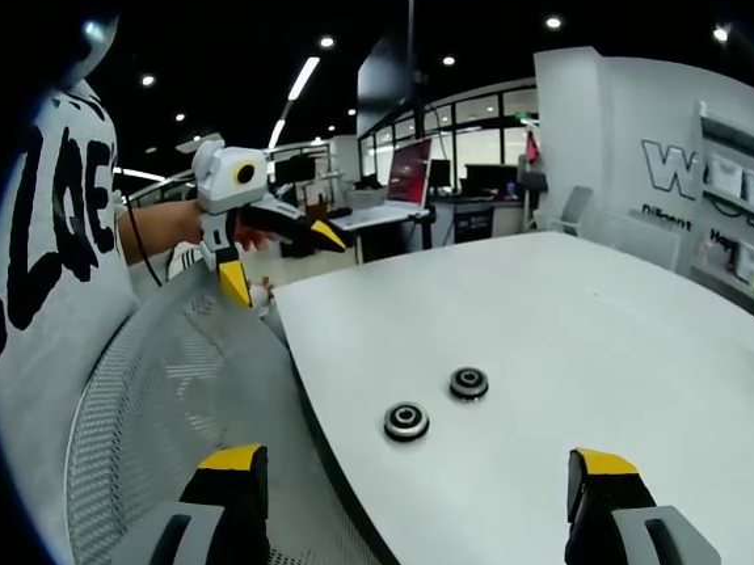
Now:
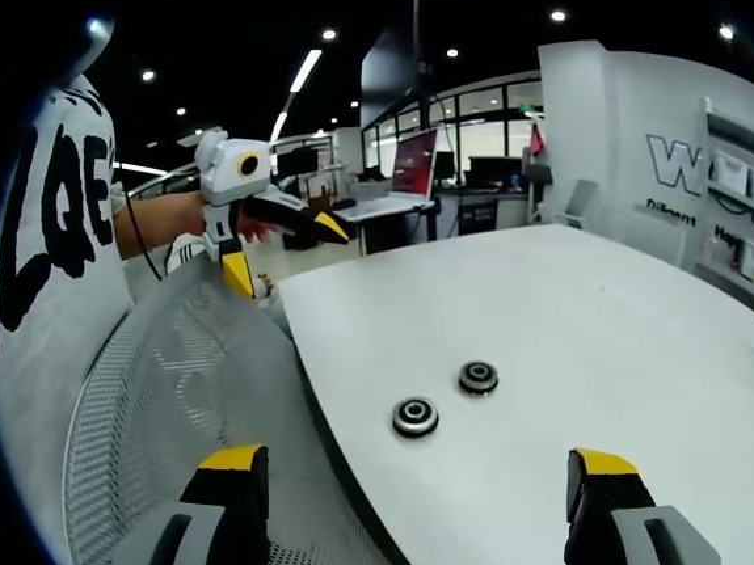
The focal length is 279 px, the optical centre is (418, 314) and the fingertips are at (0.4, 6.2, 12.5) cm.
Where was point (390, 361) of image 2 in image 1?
[382, 367]
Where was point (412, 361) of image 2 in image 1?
[404, 367]
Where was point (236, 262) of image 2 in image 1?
[233, 271]
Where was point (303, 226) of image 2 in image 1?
[300, 234]
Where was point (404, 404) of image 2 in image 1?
[395, 409]
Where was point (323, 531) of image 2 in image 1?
[318, 536]
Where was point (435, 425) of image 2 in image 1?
[426, 429]
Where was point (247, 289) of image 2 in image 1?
[243, 297]
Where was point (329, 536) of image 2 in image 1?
[324, 541]
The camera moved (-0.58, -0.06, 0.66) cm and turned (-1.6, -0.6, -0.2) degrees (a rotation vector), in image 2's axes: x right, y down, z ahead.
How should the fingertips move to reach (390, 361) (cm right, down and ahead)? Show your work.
Match in image 1: (382, 367)
Lens distortion: small
Without the rotation = (382, 367) rotated by (1.6, 0.6, 0.2) degrees = (385, 359)
Shift in x = 385 - 390 = -5 px, too small to triangulate
Depth by eye ~ 33.8 cm
Right of the camera ~ -3.5 cm
Down from the camera ~ 5.8 cm
From the fingertips = (right, down, depth) - fingertips = (-3.5, 5.8, 33.8) - (0.4, 6.2, 12.5) = (-3.9, -0.4, 21.3) cm
Would the fingertips close on that exact spot? no
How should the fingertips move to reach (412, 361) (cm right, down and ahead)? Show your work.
Match in image 1: (404, 367)
Lens distortion: small
Without the rotation = (404, 367) rotated by (1.6, 0.6, 0.2) degrees = (407, 359)
Shift in x = 407 - 412 = -5 px, too small to triangulate
Depth by eye ~ 33.8 cm
Right of the camera = (x - centre x) * depth / focal length = (412 - 418) * 33.8 / 279 = -0.7 cm
Down from the camera = (y - centre y) * depth / focal length = (361 - 314) * 33.8 / 279 = 5.7 cm
From the fingertips = (right, down, depth) - fingertips = (-0.7, 5.7, 33.8) - (0.4, 6.2, 12.5) = (-1.1, -0.5, 21.3) cm
Would the fingertips close on that exact spot? no
